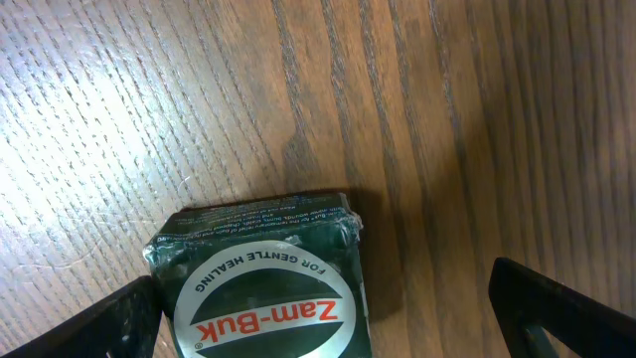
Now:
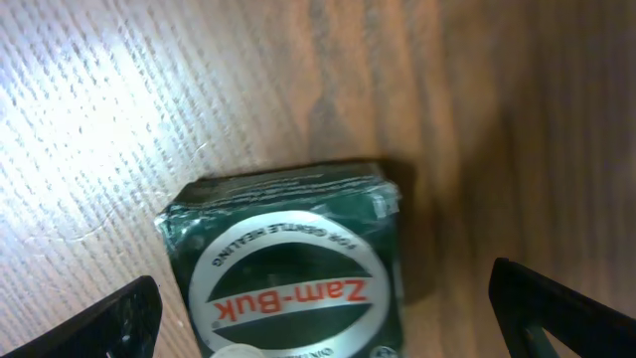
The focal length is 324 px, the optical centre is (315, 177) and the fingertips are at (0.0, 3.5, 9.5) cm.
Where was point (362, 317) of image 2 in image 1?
[333, 335]
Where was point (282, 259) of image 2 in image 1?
[259, 283]
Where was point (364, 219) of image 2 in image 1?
[333, 247]
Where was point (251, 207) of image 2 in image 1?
[231, 238]
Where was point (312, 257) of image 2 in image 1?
[286, 281]
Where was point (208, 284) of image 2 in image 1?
[192, 308]
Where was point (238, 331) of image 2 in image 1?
[219, 351]
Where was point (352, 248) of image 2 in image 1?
[322, 272]
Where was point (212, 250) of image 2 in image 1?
[195, 277]
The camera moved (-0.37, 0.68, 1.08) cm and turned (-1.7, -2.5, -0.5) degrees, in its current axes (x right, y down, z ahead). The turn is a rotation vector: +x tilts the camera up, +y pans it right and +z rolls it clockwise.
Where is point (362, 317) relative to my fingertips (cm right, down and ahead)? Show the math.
Match in image 1: (333, 335)
Lens distortion: small
Without the rotation = (333, 335) rotated by (1.7, 2.5, 0.5) degrees = (346, 324)
Disparity in x = 346 − 362 = -16 px
Pixels from centre = 346 − 315 = 31 px
Depth = (focal length × move right − pixels from centre × move ahead) ÷ disparity = (324 × (-0.37) − 31 × 1.08) ÷ (-16) = (-119.88 − 33.48) ÷ (-16) = -153.36 ÷ (-16) = 9.6 cm
Right of the camera = (x − centre x) × depth ÷ focal length = (362 − 315) × 9.6 ÷ 324 = 1.4 cm
Down from the camera = (y − centre y) × depth ÷ focal length = (317 − 177) × 9.6 ÷ 324 = 4.1 cm
From the fingertips = (right, down, depth) − fingertips = (1.4, 4.1, 9.6) − (0.0, 3.5, 9.5) = (1.4, 0.6, 0.1) cm
If I closed now, would that point be between the fingertips? yes
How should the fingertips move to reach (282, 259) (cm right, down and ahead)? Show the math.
Match in image 1: (259, 283)
Lens distortion: small, but there's too little parallax to triangulate reliably
Estimated depth ≈ 8.9 cm
Right of the camera = (x − centre x) × depth ÷ focal length = (282 − 315) × 8.9 ÷ 324 = -0.9 cm
Down from the camera = (y − centre y) × depth ÷ focal length = (259 − 177) × 8.9 ÷ 324 = 2.3 cm
From the fingertips = (right, down, depth) − fingertips = (-0.9, 2.3, 8.9) − (0.0, 3.5, 9.5) = (-0.9, -1.2, -0.6) cm
If I closed now, would that point be between the fingertips? maybe
